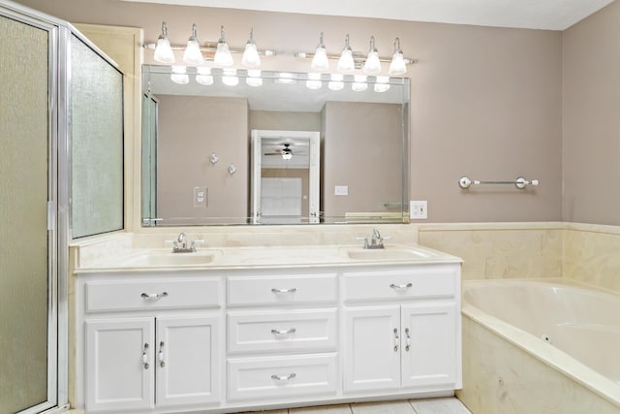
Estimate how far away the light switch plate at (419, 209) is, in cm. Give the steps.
Edges: (418, 200), (418, 219)
Real span ~ 13.3 cm
Span in pixels = 219 - 200 = 19 px
Focal length ~ 320 px
Depth = focal length * real span / span in pixels = 320 * 13.3 / 19 = 224.0 cm
